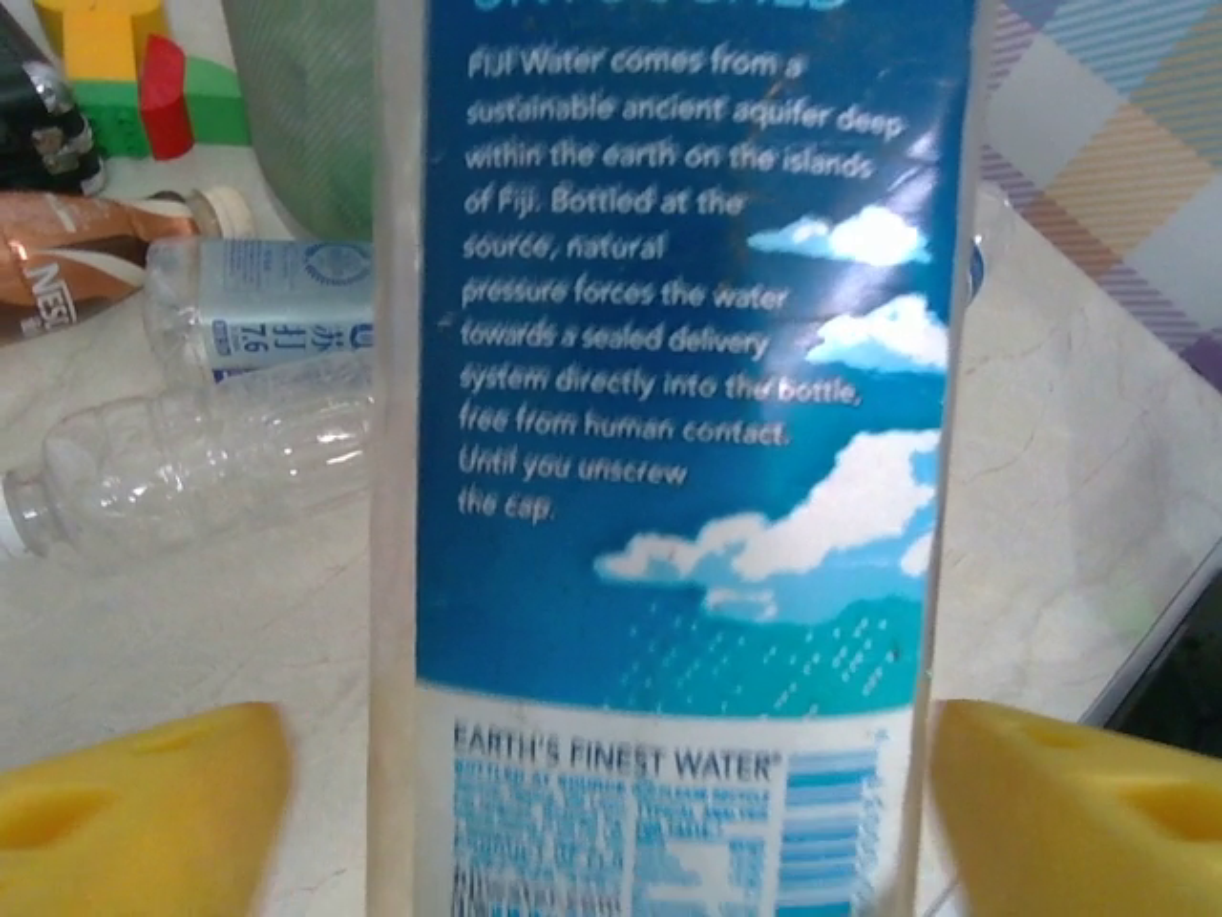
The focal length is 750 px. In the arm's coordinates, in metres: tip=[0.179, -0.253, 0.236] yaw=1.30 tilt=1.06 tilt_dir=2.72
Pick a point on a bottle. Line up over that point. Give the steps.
Bottle: pixel (676, 459)
Where the gripper would land: (606, 744)
Error right in the picture ≈ -0.008 m, ignoring height (the point only appears right of the landing spot because of the viewpoint)
Error up in the picture ≈ 0.010 m
Picture right, in the arm's axes = (cos(yaw), sin(yaw)) = (cos(1.30), sin(1.30)) = (0.267, 0.964)
Picture up, in the arm's axes = (-sin(yaw), cos(yaw)) = (-0.964, 0.267)
Move = error right * picture right + error up * picture up = -0.008 * (0.267, 0.964) + 0.010 * (-0.964, 0.267) = (-0.012, -0.005) m
New position = tip + move = (0.179, -0.253) + (-0.012, -0.005) = (0.167, -0.258) m
Length of the move = sqrt((-0.012)^2 + (-0.005)^2) = 0.013 m
Lined up to begin with (within 0.02 m)? 0.013 < 0.02, so yes
